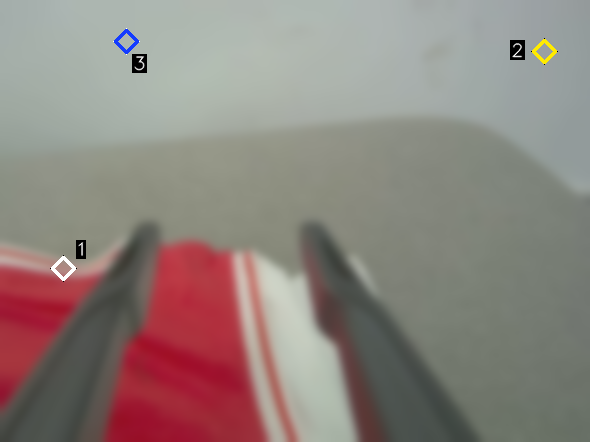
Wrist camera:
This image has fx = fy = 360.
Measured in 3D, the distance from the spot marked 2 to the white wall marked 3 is 24.1 inches.
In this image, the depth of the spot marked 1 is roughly 8.6 inches.
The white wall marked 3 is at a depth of 17.4 inches.
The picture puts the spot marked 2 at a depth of 22.9 inches.
